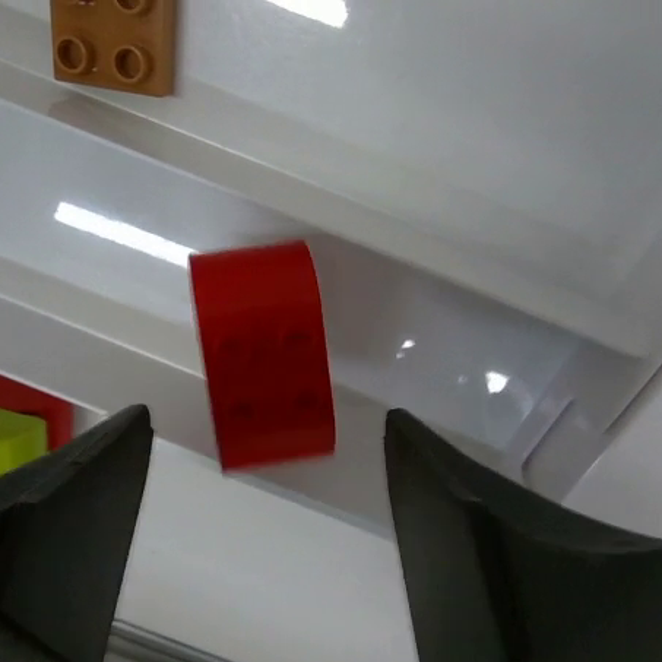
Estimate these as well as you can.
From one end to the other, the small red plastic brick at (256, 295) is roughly 0.06 meters.
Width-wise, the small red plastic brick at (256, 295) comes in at 0.03 meters.
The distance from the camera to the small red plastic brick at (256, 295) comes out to 0.15 meters.
